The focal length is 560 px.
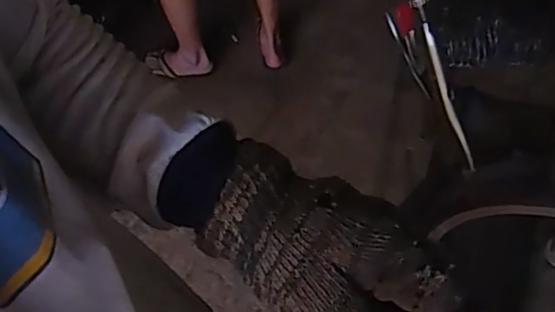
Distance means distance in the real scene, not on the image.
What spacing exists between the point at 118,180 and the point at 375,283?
17.0 centimetres

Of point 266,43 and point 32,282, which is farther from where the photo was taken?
point 266,43

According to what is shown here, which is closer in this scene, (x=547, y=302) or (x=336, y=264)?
(x=336, y=264)

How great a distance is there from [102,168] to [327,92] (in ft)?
5.010

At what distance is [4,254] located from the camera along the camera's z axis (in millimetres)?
209

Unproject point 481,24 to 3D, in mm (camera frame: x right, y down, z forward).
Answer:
(638, -413, 1749)

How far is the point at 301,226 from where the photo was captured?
11.96 inches

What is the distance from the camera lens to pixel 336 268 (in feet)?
0.981

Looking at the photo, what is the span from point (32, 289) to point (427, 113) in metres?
1.620

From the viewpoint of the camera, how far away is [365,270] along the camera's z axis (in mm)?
301

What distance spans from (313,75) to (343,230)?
1.607m

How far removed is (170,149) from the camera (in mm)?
328

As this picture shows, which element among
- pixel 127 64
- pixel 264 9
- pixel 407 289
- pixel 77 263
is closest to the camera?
pixel 77 263

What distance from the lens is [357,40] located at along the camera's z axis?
205.8 cm

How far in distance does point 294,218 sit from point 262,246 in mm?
23

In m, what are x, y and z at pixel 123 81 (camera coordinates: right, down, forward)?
(-0.100, -0.048, 0.358)

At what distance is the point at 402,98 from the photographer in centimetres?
179.7

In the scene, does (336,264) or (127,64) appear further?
(127,64)

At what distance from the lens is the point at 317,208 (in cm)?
30.9

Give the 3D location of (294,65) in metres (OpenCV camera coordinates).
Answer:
(0.059, -0.306, 1.888)

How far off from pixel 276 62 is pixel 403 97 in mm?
428

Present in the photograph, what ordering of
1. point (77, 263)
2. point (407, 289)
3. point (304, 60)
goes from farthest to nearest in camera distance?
point (304, 60) → point (407, 289) → point (77, 263)

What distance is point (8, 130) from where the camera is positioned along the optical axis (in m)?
0.228
